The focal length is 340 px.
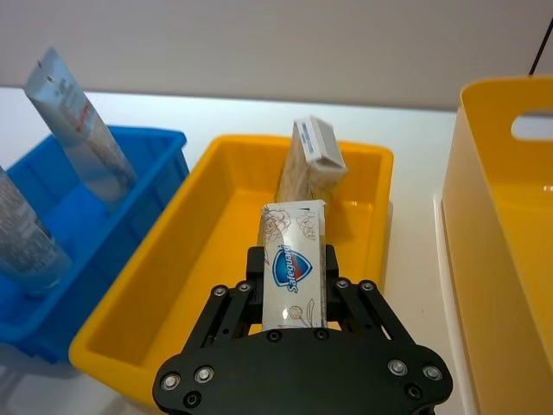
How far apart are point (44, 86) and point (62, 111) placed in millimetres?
21

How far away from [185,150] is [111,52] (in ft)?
0.786

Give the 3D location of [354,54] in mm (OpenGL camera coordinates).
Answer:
(101, 201, -445)

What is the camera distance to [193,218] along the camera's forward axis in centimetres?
31.7

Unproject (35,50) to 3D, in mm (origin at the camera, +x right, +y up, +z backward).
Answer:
(-417, 270, -580)

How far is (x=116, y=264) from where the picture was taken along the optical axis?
0.298 m

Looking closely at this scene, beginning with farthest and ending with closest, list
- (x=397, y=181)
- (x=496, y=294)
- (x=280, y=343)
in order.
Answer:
(x=397, y=181), (x=496, y=294), (x=280, y=343)

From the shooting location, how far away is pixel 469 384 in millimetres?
237

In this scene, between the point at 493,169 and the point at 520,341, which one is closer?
the point at 520,341

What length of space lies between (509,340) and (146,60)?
581mm

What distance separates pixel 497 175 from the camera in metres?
0.347

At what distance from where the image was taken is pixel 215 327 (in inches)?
5.52

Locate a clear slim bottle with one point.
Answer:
(27, 234)

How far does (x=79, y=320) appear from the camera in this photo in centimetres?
26.5

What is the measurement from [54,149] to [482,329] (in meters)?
0.449

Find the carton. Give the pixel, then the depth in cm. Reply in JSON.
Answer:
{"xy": [294, 262], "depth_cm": 15.3}

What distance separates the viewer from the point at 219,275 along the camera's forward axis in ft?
1.033

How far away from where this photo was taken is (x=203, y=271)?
0.320 metres

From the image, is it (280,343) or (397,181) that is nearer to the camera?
(280,343)
